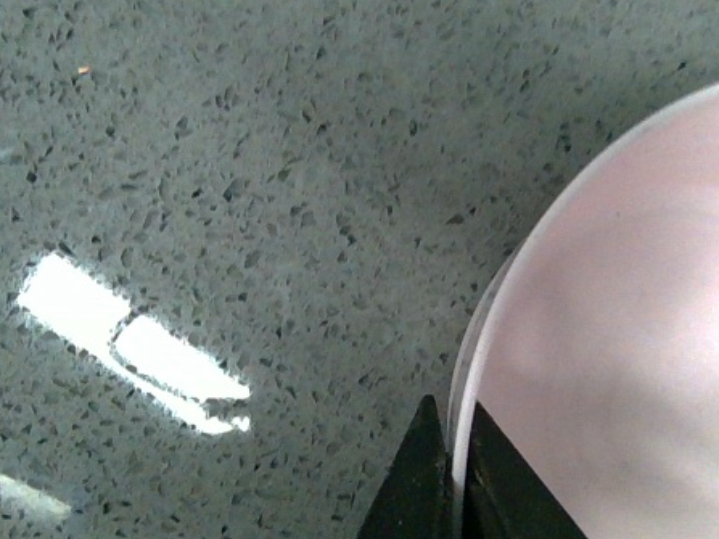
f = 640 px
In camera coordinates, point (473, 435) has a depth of 86 mm.
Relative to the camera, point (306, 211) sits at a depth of 128 mm.
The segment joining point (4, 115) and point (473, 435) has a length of 107 mm.
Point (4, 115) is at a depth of 125 mm.
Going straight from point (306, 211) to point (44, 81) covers 57 mm.
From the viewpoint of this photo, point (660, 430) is 130 mm away.
